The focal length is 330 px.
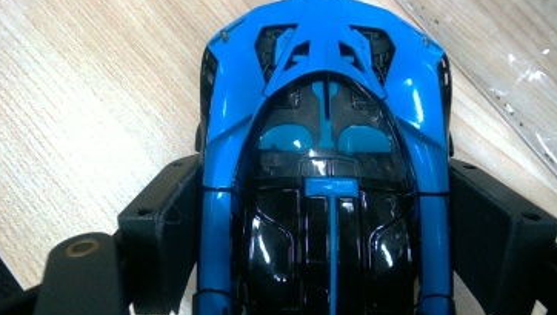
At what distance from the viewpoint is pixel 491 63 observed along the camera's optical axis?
0.372 ft

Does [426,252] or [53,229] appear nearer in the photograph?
[426,252]

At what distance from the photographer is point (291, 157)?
0.072 m

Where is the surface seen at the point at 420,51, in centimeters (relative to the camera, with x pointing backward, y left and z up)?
(-8.9, -3.8, 2.8)

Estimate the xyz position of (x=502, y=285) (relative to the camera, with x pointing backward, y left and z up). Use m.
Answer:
(-0.066, -0.045, -0.026)

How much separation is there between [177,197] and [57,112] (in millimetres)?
72

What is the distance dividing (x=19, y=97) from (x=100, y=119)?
0.096 feet

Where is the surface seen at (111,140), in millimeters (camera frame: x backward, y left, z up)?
(-110, 55, 6)

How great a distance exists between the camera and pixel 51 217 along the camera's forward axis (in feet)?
0.346

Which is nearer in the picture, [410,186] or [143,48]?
[410,186]

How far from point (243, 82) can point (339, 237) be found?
0.156 feet

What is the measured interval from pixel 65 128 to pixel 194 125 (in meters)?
0.043

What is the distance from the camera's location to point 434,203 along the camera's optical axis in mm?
73

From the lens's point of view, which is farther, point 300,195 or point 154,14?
point 154,14

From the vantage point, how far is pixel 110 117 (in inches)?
4.39

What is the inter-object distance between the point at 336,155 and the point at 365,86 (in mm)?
24

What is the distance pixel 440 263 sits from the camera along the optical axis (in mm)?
70

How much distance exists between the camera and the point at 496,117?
11.0cm

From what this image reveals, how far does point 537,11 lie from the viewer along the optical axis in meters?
0.117

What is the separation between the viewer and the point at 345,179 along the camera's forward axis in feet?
0.217

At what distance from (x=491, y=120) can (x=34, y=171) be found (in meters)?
0.151
